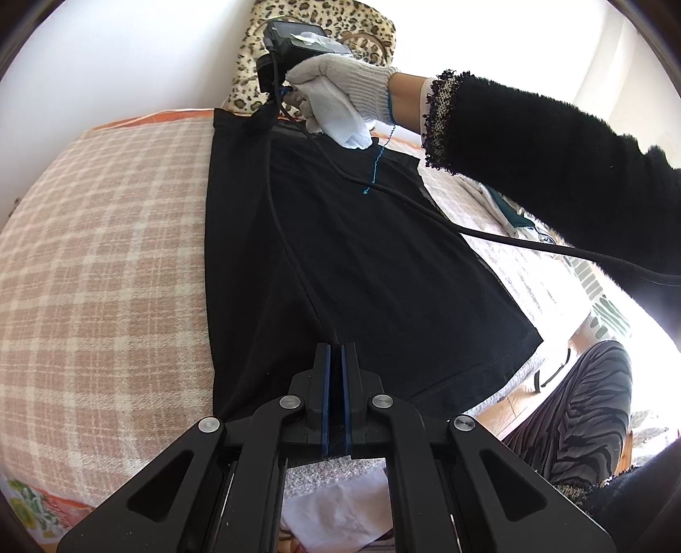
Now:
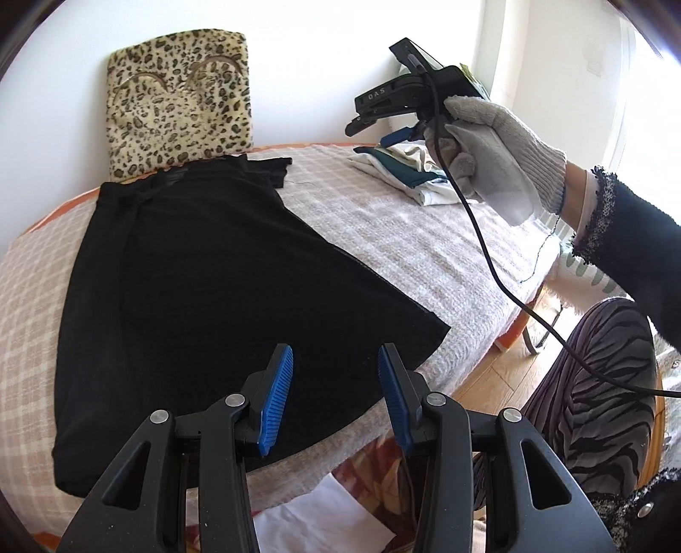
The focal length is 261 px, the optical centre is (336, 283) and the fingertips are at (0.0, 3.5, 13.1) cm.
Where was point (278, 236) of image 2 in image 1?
[435, 229]
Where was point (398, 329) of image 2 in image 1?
[512, 337]
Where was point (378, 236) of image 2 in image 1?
[496, 259]
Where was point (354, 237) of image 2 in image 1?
[484, 255]
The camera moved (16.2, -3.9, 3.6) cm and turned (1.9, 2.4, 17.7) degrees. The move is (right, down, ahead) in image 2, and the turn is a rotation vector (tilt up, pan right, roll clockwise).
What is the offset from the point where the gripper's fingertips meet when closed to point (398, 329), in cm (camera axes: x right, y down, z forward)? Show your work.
Same point in image 1: (512, 337)
Lens distortion: too large to triangulate
Depth ≈ 22.0 cm
Right of the camera ≈ 5.4 cm
Down from the camera ≈ 4.0 cm
Offset = (right, down, depth) - fingertips = (5.4, 4.0, 22.0) - (0.0, 3.5, 13.1) = (5.4, 0.5, 8.9) cm
Between the fingers? no
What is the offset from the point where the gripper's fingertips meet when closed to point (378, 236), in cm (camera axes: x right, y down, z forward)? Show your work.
Same point in image 1: (496, 259)
Lens distortion: too large to triangulate
Depth ≈ 33.4 cm
Right of the camera = (x - centre x) * depth / focal length = (378 - 336) * 33.4 / 261 = 5.4 cm
Down from the camera = (y - centre y) * depth / focal length = (236 - 283) * 33.4 / 261 = -6.0 cm
Offset = (right, down, depth) - fingertips = (5.4, -6.0, 33.4) - (0.0, 3.5, 13.1) = (5.4, -9.5, 20.3) cm
Between the fingers? no
